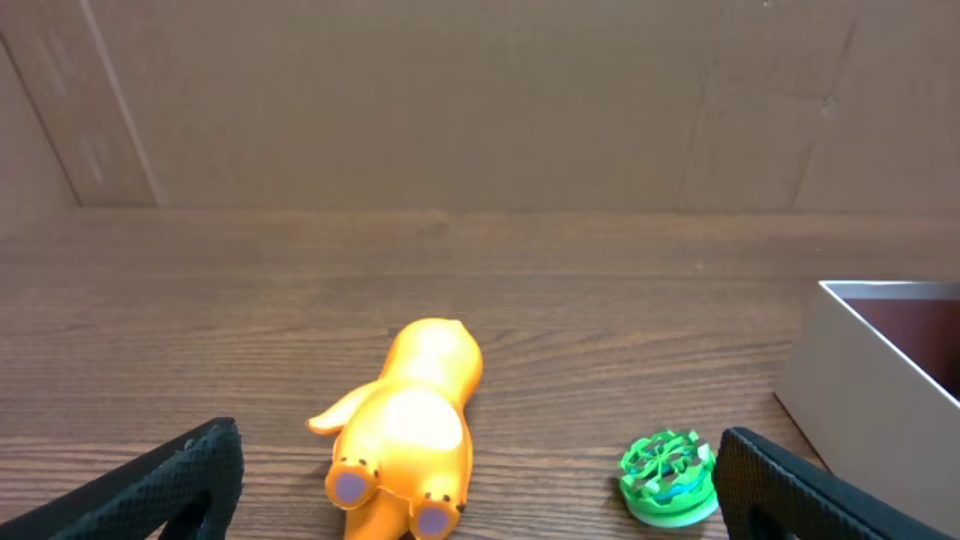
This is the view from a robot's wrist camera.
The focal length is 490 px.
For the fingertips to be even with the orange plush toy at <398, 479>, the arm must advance seventy-eight millimetres.
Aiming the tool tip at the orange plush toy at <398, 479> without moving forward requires thirty-six millimetres to the left and one hundred millimetres down.
